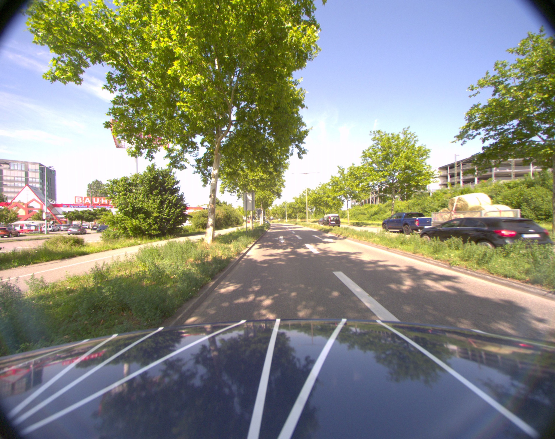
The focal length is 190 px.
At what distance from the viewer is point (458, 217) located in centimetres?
1122

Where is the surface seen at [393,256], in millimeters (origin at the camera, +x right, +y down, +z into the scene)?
(4545, 1367, 7739)

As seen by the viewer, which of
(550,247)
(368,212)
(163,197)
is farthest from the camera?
(368,212)

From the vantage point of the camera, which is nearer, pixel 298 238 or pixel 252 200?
pixel 298 238

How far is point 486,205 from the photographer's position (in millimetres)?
9703

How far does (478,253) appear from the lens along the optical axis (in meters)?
5.01

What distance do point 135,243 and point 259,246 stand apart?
27.0ft

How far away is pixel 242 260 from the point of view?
7.82 metres

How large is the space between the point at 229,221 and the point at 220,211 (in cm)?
470

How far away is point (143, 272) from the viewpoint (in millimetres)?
5490

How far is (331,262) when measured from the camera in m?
7.24

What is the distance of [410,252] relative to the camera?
722 cm

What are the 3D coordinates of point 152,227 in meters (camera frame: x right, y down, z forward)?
(-10.70, 0.53, 16.48)

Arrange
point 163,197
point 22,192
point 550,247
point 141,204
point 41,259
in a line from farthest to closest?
point 22,192
point 163,197
point 141,204
point 41,259
point 550,247

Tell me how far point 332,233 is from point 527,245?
12298 mm

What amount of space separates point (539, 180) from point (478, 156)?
18.9m

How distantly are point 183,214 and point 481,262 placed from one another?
1985 cm

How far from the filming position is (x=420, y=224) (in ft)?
45.7

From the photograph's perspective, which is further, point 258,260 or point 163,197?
point 163,197

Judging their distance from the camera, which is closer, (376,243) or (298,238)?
(376,243)

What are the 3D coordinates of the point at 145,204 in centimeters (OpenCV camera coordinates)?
(-1091, -141, 1601)

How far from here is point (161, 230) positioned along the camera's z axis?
1760cm

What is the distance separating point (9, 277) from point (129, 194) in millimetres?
11668
